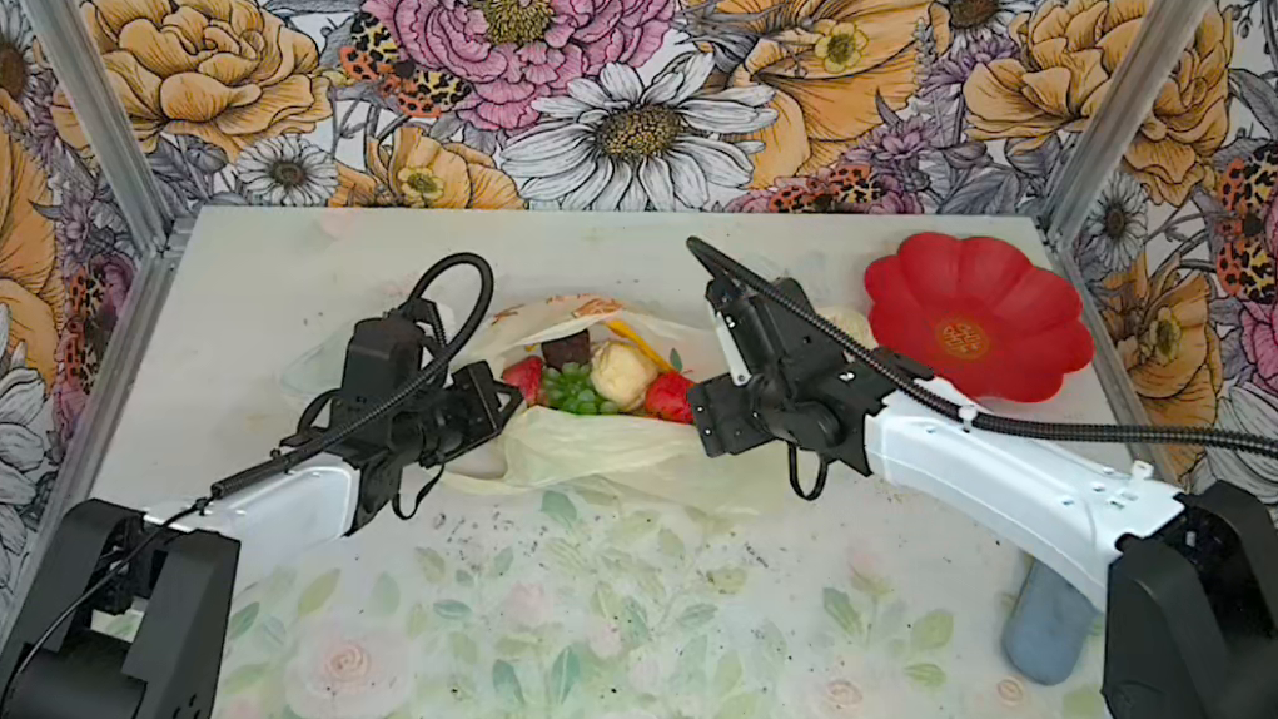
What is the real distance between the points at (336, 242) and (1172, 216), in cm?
99.2
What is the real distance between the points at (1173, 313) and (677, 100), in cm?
60.7
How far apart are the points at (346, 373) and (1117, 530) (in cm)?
52.3
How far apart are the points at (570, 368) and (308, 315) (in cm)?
34.0
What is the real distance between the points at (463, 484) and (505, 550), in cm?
9.1
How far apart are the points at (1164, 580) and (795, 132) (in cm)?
79.6
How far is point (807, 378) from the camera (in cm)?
69.5
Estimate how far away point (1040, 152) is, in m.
1.202
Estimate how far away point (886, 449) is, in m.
0.617
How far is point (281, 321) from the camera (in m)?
1.136
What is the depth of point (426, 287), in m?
0.841
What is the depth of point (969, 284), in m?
1.171
